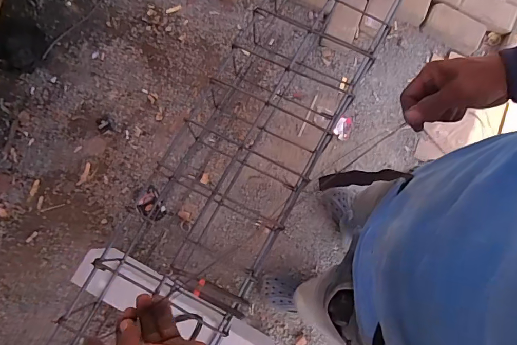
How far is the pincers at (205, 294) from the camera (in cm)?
85.5
